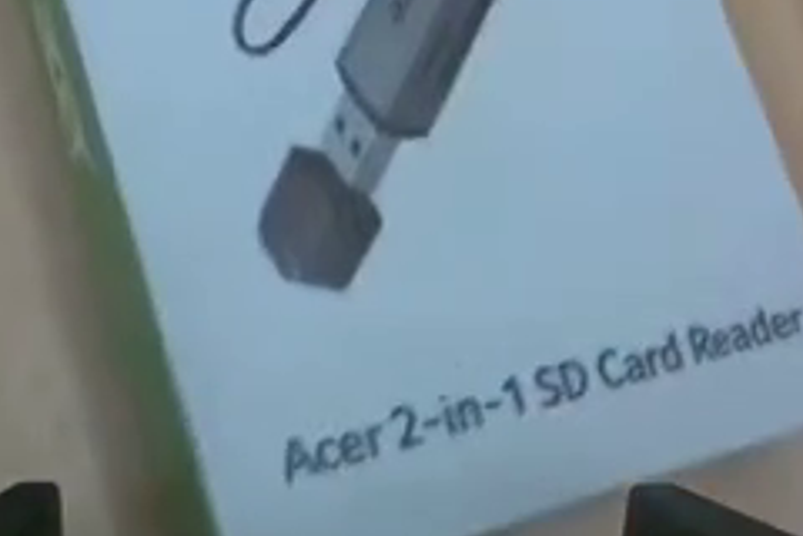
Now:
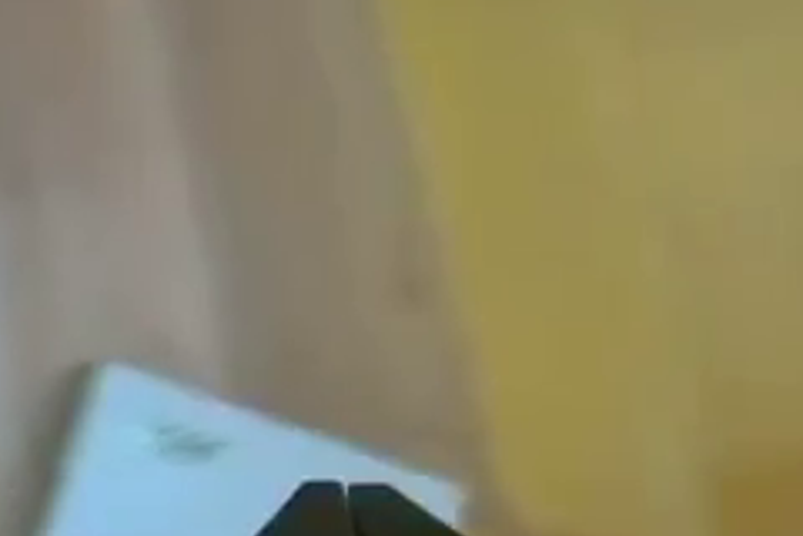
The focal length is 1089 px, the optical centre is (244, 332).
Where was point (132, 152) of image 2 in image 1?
out of view
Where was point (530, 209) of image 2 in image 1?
out of view
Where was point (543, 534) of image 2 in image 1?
out of view
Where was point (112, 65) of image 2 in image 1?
out of view
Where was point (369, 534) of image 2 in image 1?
on the gripper
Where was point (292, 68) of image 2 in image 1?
out of view
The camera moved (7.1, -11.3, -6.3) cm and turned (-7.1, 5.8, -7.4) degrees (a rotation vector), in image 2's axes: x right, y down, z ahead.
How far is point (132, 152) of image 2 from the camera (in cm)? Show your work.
Match in image 1: out of view, so can't triangulate
Depth by eye ≈ 22.9 cm
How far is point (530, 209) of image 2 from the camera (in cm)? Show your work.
Match in image 1: out of view, so can't triangulate
Depth by eye ≈ 26.8 cm
